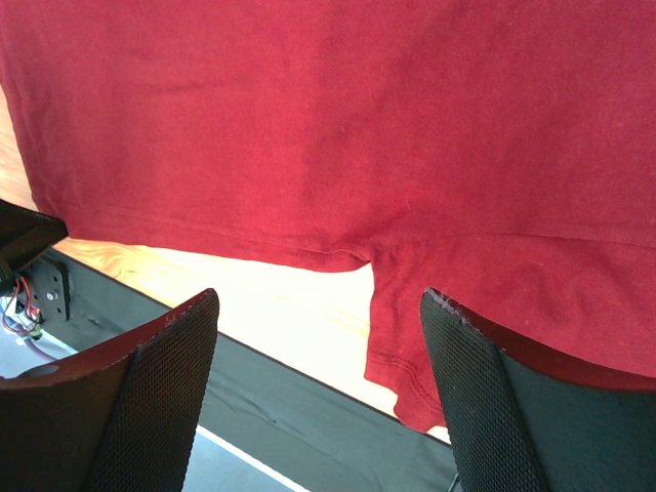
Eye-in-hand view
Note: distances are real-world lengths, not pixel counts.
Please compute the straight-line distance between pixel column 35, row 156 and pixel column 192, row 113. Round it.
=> 8 inches
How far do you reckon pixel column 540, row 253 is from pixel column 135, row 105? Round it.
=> 12 inches
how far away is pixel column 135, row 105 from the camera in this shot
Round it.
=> 12 inches
